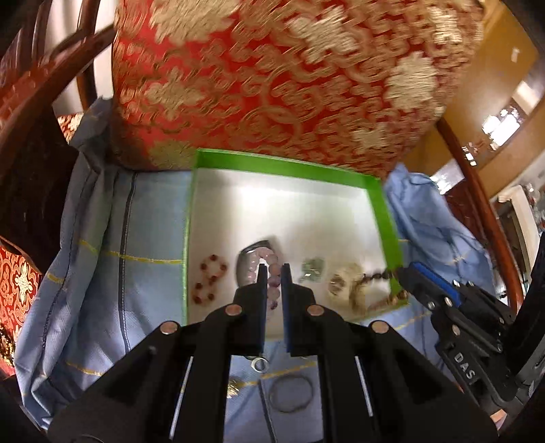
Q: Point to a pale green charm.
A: (312,271)
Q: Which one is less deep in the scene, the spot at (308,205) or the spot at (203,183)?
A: the spot at (203,183)
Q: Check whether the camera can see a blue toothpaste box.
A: no
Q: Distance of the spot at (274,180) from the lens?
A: 29.5 centimetres
